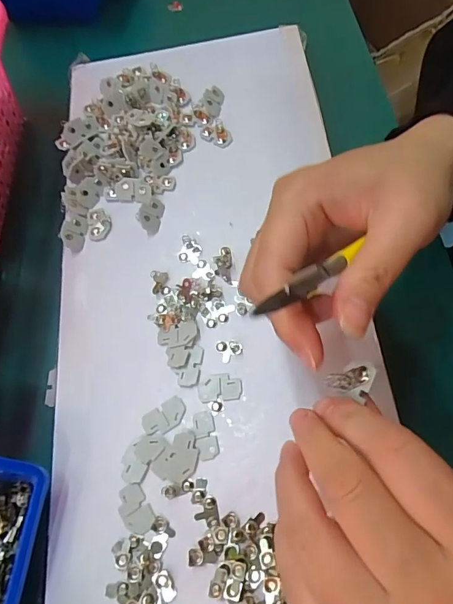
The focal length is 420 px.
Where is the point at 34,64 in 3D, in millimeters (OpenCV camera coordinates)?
(-216, -271, 509)

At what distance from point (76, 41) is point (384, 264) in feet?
1.553

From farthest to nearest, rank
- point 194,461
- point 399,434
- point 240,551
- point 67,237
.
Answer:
point 67,237
point 194,461
point 240,551
point 399,434

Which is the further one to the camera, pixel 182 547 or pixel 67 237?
pixel 67 237

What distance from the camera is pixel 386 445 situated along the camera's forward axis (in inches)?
5.28

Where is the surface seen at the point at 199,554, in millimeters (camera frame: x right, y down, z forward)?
(-13, 134, 220)

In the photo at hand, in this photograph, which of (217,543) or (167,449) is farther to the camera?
(167,449)

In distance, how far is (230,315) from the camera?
0.902ft

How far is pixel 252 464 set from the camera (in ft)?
0.780

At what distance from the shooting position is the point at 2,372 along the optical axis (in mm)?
346

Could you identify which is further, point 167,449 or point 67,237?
point 67,237

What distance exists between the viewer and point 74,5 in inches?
17.09

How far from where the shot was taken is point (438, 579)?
4.38 inches

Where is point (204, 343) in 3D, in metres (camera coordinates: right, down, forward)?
(-0.013, 0.027, 0.270)

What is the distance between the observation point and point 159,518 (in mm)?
234

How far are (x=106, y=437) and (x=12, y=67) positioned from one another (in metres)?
0.465

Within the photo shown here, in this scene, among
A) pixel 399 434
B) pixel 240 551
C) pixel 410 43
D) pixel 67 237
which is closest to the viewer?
pixel 399 434

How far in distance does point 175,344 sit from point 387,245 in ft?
0.501

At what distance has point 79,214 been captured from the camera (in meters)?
0.323

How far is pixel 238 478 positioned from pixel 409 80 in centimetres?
81.5

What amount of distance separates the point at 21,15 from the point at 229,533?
1.696 feet

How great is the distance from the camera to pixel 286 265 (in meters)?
0.169

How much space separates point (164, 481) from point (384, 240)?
179 millimetres
